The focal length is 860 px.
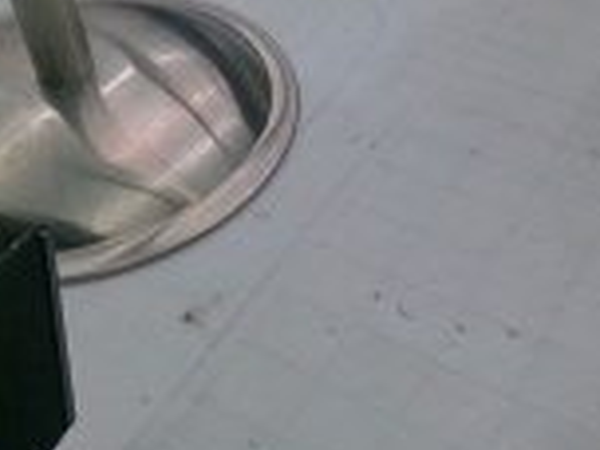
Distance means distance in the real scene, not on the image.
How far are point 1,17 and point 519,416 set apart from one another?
9.78 inches

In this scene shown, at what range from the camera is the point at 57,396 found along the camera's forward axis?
100 mm

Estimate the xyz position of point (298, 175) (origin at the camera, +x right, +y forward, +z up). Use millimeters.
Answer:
(0, 281, 16)

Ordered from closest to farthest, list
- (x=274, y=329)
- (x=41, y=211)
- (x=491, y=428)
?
(x=491, y=428) < (x=274, y=329) < (x=41, y=211)

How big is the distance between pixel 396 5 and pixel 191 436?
0.21 m

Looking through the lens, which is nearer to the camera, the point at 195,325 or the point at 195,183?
the point at 195,325

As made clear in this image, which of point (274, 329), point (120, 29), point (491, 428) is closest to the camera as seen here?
point (491, 428)

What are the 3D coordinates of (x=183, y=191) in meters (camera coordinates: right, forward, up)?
(-0.036, 0.275, 0.011)

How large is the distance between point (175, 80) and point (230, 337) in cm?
11.6

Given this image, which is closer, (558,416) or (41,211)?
(558,416)

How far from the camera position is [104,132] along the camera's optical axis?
29.4cm

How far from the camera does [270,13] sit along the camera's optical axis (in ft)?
1.15

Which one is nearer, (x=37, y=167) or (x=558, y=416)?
(x=558, y=416)

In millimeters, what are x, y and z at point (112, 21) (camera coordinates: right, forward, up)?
(-71, 338, 79)

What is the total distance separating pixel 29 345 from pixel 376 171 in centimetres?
19.9

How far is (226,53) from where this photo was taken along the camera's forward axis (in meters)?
0.32

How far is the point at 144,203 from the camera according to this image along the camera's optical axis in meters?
0.27

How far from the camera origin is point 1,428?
87 millimetres

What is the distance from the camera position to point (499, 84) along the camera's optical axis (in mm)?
313

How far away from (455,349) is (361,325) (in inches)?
1.06

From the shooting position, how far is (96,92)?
0.973 ft

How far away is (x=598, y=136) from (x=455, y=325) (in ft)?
0.33

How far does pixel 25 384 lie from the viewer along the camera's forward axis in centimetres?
9.2
